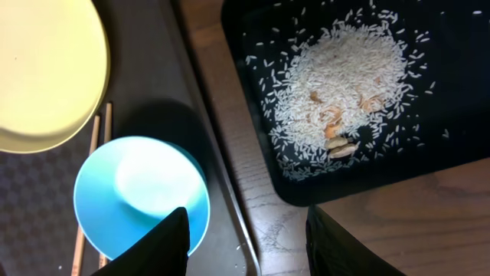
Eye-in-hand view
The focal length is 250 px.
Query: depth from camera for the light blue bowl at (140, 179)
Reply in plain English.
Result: Around 256 millimetres.
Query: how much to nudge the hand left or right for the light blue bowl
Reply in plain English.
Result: Just about 106 millimetres to the left.
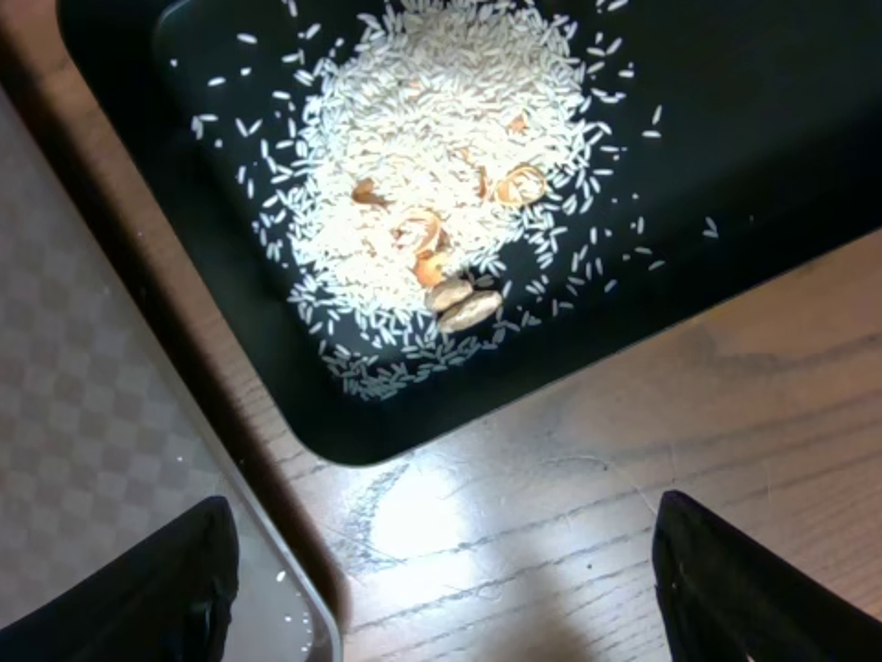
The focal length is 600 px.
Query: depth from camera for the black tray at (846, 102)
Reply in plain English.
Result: Around 218 millimetres.
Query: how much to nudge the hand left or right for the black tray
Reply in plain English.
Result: Just about 151 millimetres to the right.
